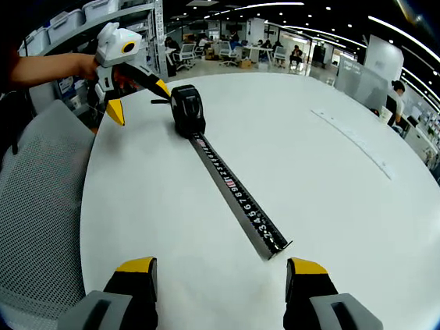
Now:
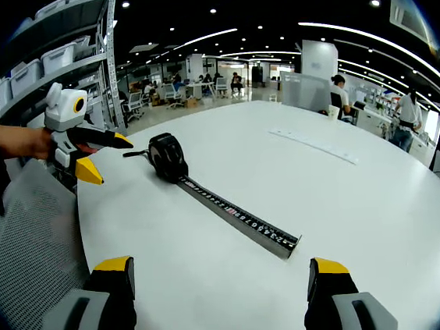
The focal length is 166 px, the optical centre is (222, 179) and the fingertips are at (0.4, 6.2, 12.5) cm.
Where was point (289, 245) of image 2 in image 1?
[274, 246]
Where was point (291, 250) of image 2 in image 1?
[274, 253]
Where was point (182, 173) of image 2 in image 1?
[198, 129]
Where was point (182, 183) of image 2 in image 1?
[194, 140]
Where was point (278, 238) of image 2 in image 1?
[267, 233]
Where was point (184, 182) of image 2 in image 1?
[196, 139]
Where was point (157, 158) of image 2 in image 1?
[175, 109]
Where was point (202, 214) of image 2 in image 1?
[202, 178]
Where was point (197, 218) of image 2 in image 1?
[196, 182]
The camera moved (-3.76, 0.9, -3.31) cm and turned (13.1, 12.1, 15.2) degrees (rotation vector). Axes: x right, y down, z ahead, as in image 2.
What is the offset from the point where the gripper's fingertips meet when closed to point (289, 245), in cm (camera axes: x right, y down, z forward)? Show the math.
In image 1: (274, 246)
Lens distortion: too large to triangulate
Depth by eye ≈ 17.3 cm
Right of the camera ≈ 7.9 cm
Down from the camera ≈ 7.8 cm
From the fingertips = (right, down, depth) − fingertips = (7.9, 7.8, 17.3) − (0.4, 6.2, 12.5) = (7.5, 1.6, 4.8) cm
Between the fingers? no
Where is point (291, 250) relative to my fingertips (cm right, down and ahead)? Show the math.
In image 1: (274, 253)
Lens distortion: too large to triangulate
Depth by eye ≈ 16.6 cm
Right of the camera ≈ 8.0 cm
Down from the camera ≈ 8.3 cm
From the fingertips = (right, down, depth) − fingertips = (8.0, 8.3, 16.6) − (0.4, 6.2, 12.5) = (7.6, 2.1, 4.1) cm
Between the fingers? no
